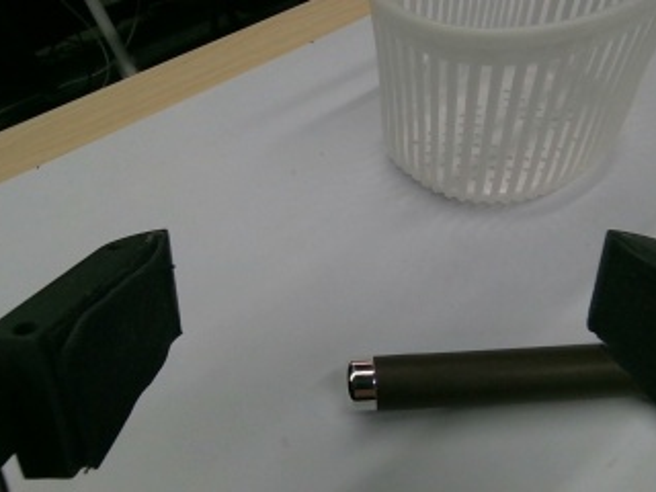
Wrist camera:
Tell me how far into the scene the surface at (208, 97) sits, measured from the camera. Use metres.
0.301
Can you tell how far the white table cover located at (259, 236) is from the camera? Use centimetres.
22.1
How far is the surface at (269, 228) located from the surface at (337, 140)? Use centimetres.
7.1
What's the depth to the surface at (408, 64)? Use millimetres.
166
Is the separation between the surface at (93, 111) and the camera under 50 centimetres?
yes
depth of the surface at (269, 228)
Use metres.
0.223
